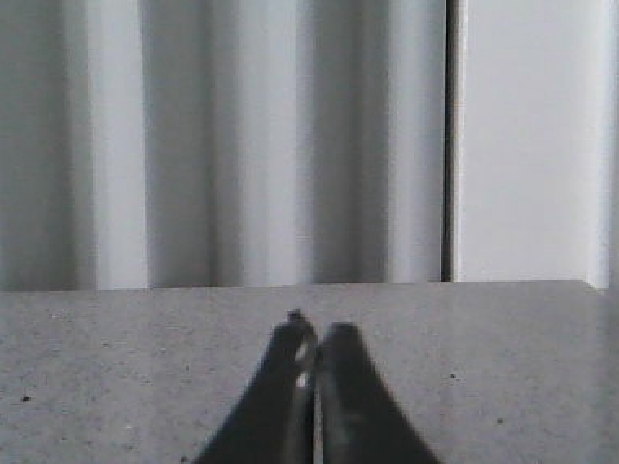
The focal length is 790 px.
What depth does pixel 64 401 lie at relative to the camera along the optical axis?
47.1cm

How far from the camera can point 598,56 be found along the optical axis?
65.0 cm

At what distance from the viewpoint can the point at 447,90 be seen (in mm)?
673

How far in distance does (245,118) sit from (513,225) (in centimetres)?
24.8

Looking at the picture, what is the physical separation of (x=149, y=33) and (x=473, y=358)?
35.8cm

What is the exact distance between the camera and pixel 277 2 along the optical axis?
2.114ft

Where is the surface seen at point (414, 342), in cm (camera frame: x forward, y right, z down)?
(55.7, 7.2, 7.6)

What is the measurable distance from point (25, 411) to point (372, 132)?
357 millimetres

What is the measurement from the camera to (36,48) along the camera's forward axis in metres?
0.649

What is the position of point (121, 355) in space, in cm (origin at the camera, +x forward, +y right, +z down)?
(53.6, -12.4, 8.1)

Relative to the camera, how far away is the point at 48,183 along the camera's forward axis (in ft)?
2.233

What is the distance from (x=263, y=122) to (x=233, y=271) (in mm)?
134

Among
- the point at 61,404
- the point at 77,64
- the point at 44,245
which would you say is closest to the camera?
the point at 61,404

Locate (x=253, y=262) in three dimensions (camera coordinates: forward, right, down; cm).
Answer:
(70.2, -4.9, 2.7)

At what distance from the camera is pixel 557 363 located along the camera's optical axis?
1.716ft

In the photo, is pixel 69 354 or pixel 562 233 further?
pixel 562 233

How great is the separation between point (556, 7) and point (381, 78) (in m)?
0.154

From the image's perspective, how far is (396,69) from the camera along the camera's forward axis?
2.161 ft

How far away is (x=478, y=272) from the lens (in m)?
0.697

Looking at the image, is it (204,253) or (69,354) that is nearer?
(69,354)

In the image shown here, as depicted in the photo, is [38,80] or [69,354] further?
[38,80]

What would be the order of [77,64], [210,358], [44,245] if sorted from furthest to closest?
[44,245]
[77,64]
[210,358]

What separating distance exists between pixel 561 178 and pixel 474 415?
0.296 metres
